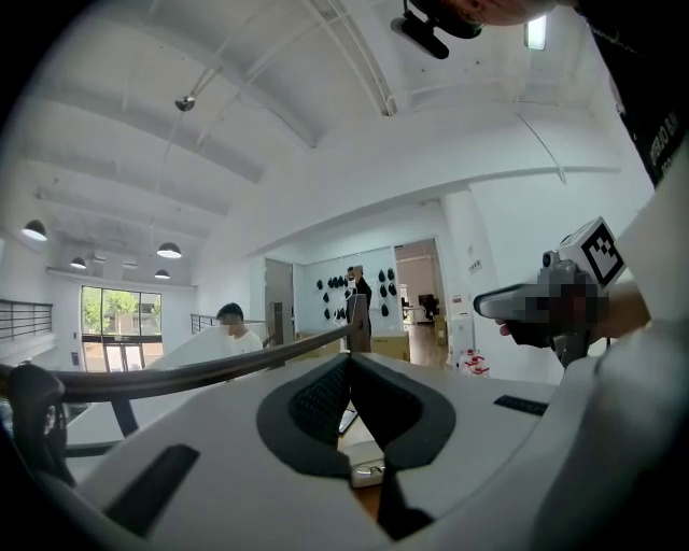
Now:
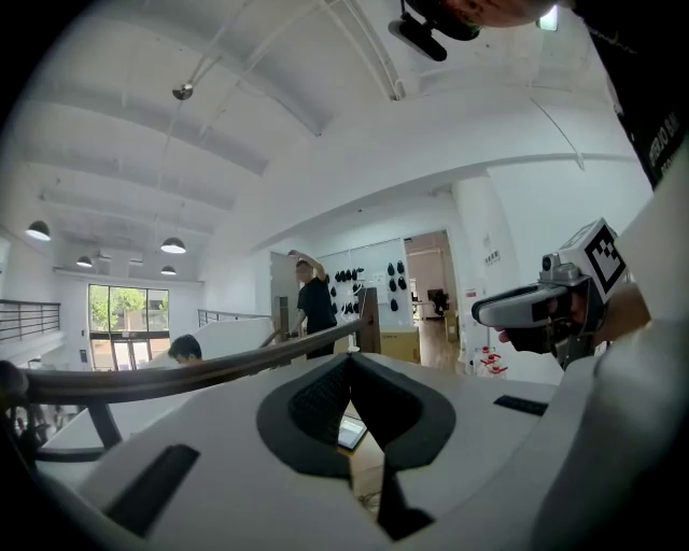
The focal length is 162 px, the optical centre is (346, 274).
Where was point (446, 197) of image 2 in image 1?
[435, 207]
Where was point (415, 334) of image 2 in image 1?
[404, 338]
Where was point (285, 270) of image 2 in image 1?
[279, 276]
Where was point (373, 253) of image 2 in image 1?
[364, 260]
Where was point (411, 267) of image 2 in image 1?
[402, 273]
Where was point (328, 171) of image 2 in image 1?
[322, 184]
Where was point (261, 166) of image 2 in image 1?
[257, 174]
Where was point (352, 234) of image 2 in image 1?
[344, 241]
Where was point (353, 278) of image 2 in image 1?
[345, 284]
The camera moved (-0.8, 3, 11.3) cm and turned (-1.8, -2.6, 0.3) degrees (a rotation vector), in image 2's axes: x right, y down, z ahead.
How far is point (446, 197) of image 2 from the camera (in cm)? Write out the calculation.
Match in image 1: (435, 207)
Lens distortion: too large to triangulate
Estimated depth ≈ 275.5 cm
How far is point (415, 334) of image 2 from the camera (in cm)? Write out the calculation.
Match in image 1: (404, 338)
Lens distortion: small
Without the rotation = (404, 338) rotated by (1.8, 2.6, -0.3) degrees = (412, 333)
Disparity in x = 412 - 415 = -3 px, too small to triangulate
Estimated depth ≈ 245.1 cm
